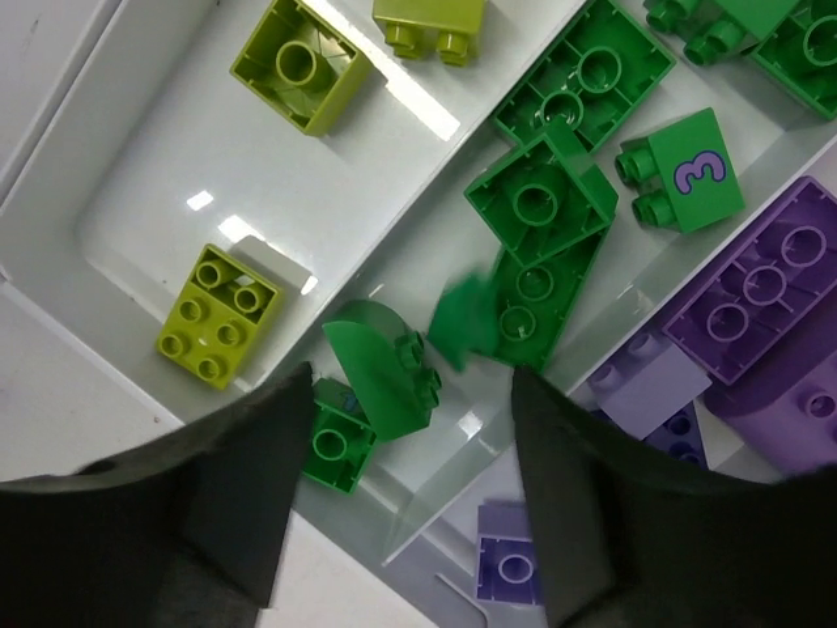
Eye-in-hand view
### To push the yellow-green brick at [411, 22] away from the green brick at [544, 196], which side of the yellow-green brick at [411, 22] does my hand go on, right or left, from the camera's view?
Right

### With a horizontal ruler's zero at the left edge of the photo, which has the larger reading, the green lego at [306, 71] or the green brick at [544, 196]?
The green brick

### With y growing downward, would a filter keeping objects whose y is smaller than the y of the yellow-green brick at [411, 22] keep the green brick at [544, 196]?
No

